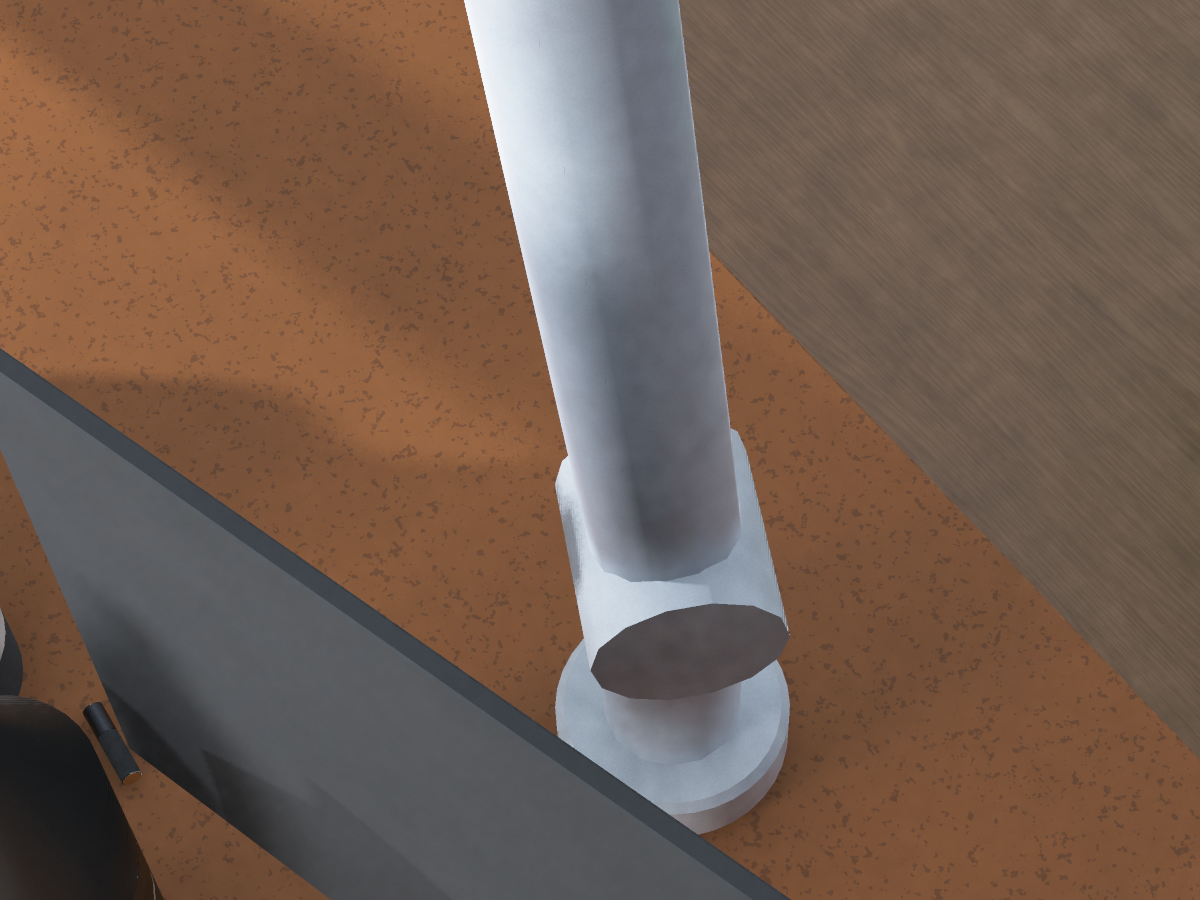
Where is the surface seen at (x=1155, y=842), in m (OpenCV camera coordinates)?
(0.261, 0.184, 1.246)

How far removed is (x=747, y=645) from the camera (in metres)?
1.111

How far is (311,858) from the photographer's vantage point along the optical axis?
107.3 centimetres

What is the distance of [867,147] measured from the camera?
239.8cm

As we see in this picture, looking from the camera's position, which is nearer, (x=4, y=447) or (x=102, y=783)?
(x=4, y=447)

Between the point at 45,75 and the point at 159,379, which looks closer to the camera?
the point at 159,379

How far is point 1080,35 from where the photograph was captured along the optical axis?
2457mm

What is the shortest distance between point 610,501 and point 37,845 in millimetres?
253

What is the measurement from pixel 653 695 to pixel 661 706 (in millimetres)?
48

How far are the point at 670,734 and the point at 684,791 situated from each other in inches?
1.46

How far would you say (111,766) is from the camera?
1.282m

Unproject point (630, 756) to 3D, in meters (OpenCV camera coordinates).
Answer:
(0.014, 0.143, 1.238)

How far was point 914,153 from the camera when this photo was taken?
7.851 ft

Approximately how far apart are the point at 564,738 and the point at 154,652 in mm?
299

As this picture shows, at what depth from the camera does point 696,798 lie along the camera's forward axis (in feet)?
4.023

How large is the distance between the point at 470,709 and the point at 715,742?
17.53 inches

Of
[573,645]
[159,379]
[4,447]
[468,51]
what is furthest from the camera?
[468,51]

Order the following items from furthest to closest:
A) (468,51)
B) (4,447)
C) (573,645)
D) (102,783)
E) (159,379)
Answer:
(468,51), (159,379), (573,645), (102,783), (4,447)

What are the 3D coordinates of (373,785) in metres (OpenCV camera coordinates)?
(-0.080, 0.118, 0.932)

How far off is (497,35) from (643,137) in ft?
0.213

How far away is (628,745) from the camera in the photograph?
1236 mm

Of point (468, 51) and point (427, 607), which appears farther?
point (468, 51)

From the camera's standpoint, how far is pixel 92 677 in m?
1.307
